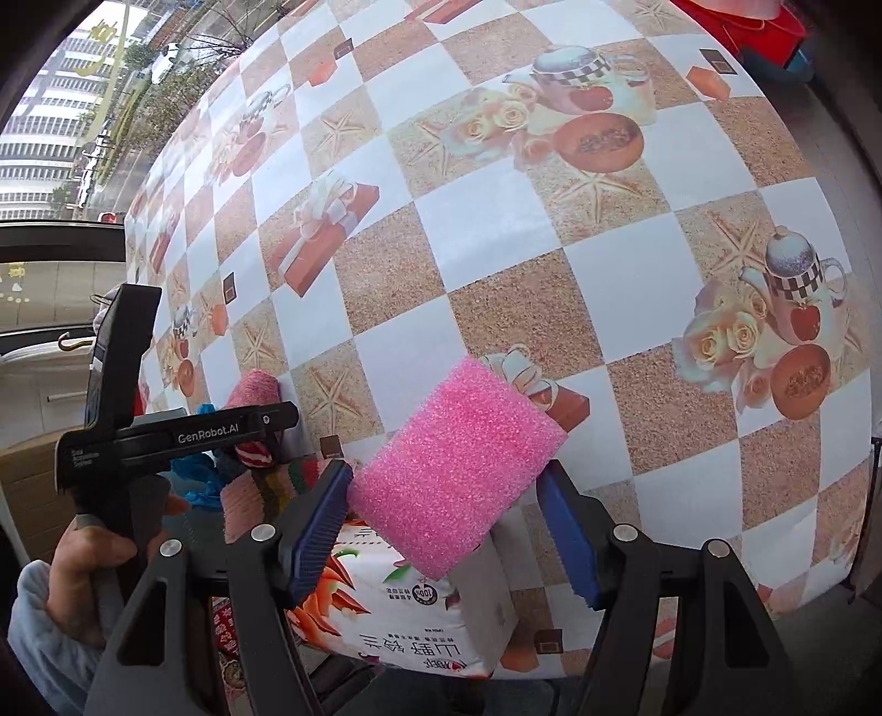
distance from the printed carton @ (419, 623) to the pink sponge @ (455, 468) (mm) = 98
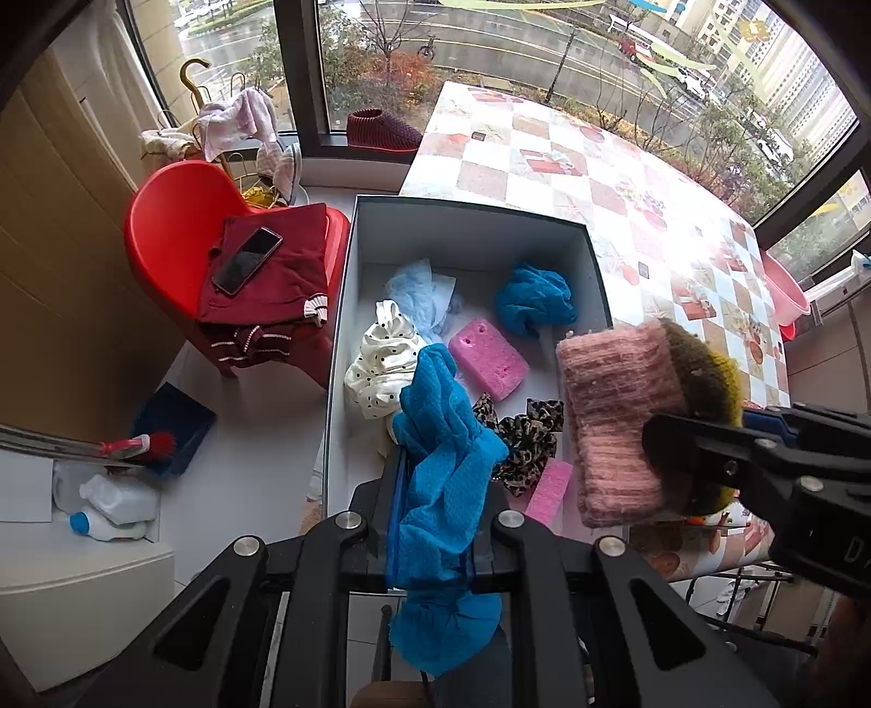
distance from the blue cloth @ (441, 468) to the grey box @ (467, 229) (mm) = 241
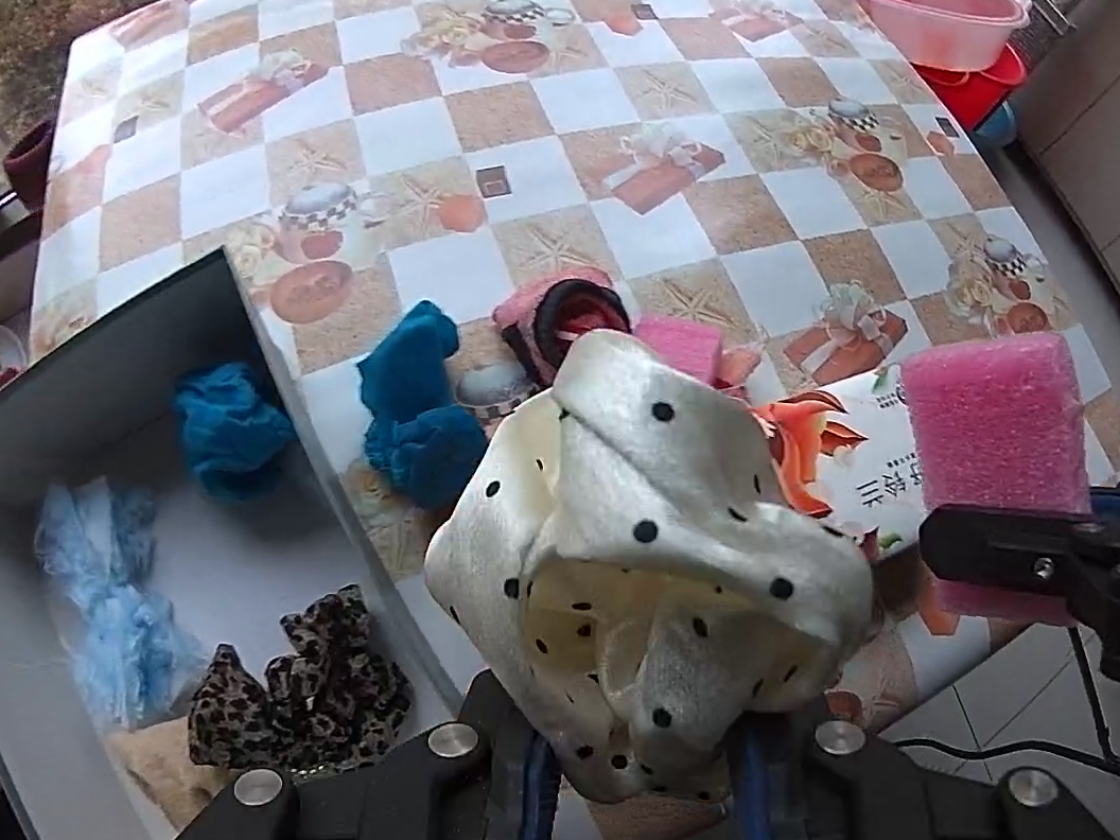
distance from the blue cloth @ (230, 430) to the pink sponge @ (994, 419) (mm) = 279
